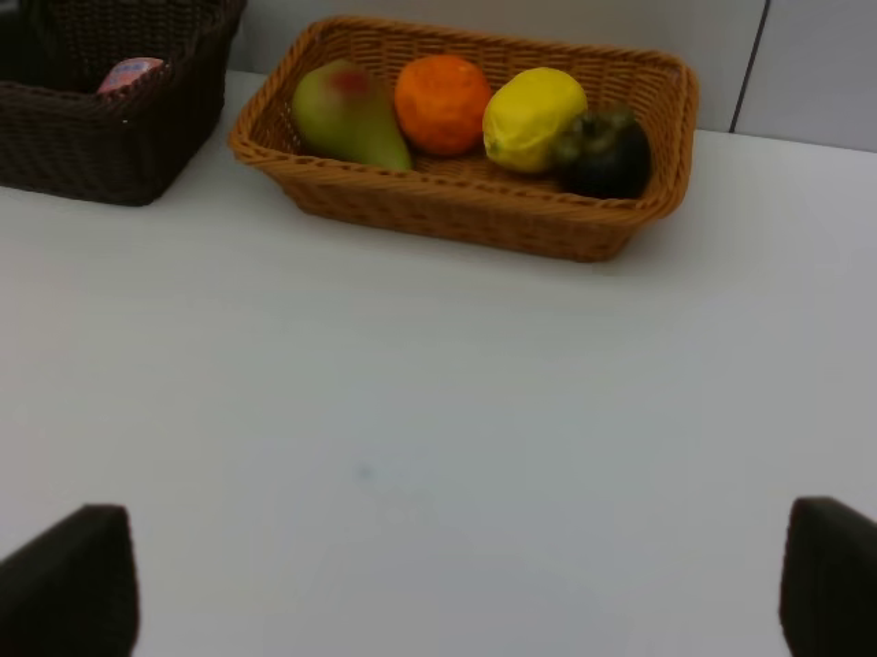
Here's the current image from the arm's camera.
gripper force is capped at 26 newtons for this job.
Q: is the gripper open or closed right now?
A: wide open
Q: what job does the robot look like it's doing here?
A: it looks like it's about to pick up or sort items from the baskets, though nothing has been grabbed yet.
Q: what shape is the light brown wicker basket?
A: it's roughly rectangular with sides that flare outward.
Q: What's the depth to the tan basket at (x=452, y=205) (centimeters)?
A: Depth: 52.3 centimetres.
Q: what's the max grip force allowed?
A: the grip force is capped at 26 newtons.
